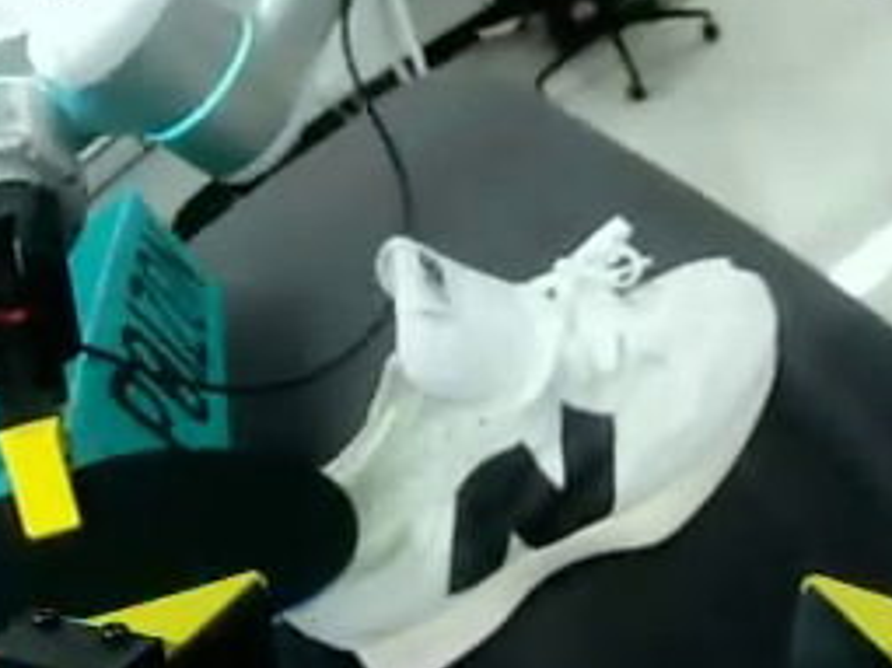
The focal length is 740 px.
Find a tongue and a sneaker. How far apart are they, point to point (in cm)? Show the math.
Tongue: at (477, 340), depth ≈ 29.7 cm
Sneaker: at (554, 424), depth ≈ 32.1 cm
Gap in the image plane ≈ 4.9 cm
Depth gap = 32.1 − 29.7 = 2.4 cm
Total distance = √(gap in the image plane² + depth gap²) = √(4.9² + 2.4²) = 5.5 cm
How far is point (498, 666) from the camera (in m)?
0.32
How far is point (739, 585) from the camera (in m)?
0.30
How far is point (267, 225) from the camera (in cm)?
82.4
